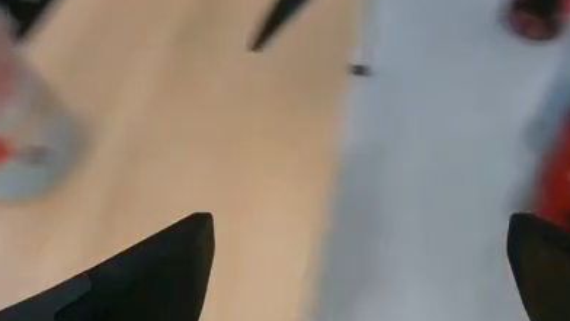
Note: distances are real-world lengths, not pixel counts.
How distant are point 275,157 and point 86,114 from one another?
0.105 m

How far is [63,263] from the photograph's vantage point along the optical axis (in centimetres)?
20.6

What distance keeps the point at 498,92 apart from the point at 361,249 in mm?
201

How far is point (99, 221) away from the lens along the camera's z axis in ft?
0.707

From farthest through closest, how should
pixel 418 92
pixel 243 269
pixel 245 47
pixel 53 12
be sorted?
pixel 418 92 > pixel 53 12 > pixel 245 47 > pixel 243 269

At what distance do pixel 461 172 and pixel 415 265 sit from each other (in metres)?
0.092

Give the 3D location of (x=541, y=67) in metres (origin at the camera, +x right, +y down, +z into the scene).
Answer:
(0.245, -0.089, 0.430)

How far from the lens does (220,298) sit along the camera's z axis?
0.625 ft

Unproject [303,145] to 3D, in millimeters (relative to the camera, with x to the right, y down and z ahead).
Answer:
(9, -7, 228)

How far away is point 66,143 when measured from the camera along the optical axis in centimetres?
22.7

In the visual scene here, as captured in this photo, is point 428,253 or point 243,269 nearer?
point 243,269

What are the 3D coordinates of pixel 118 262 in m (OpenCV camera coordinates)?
(-0.027, 0.017, 0.080)

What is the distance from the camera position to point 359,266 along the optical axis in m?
0.345

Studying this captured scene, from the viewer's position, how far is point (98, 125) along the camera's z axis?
24.6cm

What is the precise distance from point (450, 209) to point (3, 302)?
0.294 metres

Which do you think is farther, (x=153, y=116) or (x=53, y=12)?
(x=53, y=12)

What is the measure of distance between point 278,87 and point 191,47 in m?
0.061

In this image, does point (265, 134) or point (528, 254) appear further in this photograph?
point (265, 134)

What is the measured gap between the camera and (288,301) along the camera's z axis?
0.614 ft

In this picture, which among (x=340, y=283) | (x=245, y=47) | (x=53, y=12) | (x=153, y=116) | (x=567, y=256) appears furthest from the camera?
(x=340, y=283)

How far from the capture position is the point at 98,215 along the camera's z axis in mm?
217

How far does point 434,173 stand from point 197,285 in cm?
31.8

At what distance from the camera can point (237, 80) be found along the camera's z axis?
255mm
